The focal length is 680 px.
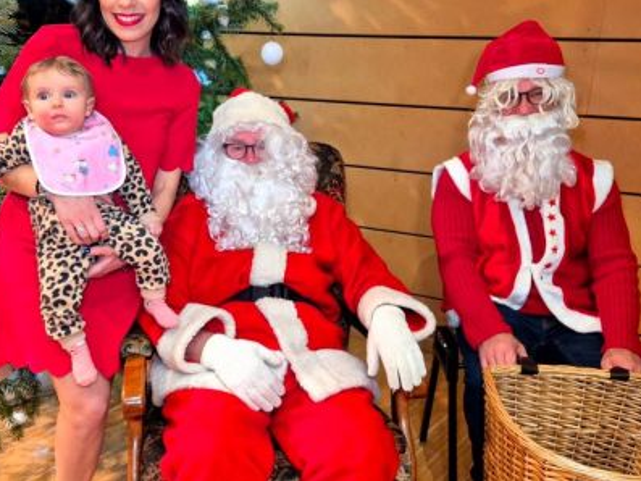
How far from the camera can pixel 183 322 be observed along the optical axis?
179 centimetres

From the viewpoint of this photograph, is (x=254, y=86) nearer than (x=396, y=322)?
No

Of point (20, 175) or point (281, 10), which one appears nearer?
point (20, 175)

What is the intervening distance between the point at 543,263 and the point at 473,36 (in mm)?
1203

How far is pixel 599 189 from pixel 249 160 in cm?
108

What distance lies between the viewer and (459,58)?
2.95m

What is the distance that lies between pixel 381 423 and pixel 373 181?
5.72 ft

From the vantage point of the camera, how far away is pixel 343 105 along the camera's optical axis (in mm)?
3254

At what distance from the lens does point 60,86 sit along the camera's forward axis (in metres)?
1.58

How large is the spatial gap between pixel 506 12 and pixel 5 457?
2.60 meters

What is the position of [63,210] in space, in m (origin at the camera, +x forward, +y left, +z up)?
(1.64, 0.63, 0.07)

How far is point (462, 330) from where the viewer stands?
213 centimetres

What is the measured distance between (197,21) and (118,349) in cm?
137

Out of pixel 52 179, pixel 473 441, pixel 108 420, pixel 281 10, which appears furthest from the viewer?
pixel 281 10

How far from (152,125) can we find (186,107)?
0.11 meters

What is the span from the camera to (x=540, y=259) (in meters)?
2.15

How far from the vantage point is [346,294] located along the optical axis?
6.76 ft

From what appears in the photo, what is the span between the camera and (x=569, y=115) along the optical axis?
218 centimetres

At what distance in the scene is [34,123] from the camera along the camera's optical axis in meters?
1.66

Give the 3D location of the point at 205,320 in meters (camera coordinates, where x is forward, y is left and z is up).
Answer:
(1.77, 0.30, -0.21)

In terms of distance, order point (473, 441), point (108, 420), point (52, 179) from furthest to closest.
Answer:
point (108, 420), point (473, 441), point (52, 179)

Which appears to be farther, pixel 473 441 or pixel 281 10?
pixel 281 10

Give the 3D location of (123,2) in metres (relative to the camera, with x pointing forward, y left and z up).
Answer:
(1.71, 0.50, 0.60)
